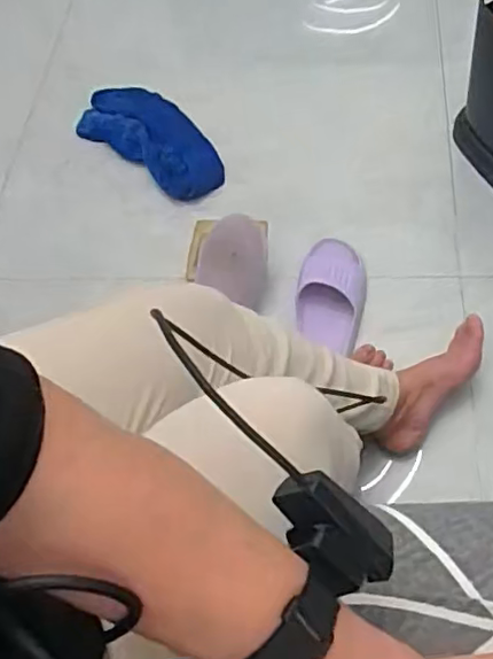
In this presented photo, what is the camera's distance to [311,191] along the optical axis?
1202 millimetres

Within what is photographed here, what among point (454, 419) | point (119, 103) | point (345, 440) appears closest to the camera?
point (345, 440)

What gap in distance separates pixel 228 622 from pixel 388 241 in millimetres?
922

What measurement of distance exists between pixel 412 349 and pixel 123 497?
29.16 inches

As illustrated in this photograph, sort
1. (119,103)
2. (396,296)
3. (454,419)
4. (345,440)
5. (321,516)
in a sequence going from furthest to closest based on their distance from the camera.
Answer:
(119,103), (396,296), (454,419), (345,440), (321,516)

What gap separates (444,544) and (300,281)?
59.4 cm

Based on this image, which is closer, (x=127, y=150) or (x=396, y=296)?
(x=396, y=296)

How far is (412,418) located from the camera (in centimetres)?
83.9

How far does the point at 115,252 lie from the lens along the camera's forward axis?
1.130 m

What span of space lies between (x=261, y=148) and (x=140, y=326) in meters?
0.888

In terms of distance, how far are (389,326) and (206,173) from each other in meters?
0.420

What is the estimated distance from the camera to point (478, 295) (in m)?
0.973

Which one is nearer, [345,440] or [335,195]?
[345,440]

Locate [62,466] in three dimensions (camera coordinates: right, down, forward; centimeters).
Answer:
(-7.0, 5.2, 27.1)

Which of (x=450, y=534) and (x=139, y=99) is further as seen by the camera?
(x=139, y=99)

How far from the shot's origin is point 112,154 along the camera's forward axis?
1.207 metres

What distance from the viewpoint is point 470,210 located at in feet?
3.540

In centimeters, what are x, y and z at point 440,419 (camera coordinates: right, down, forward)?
(26.9, 12.3, 87.6)

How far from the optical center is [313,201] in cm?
118.4

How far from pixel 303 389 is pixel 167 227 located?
2.140 ft

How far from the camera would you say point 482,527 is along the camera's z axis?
1.432ft

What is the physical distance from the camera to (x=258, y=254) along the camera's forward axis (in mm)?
1034

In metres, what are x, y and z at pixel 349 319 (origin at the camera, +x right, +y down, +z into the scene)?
(0.156, -0.016, 0.969)
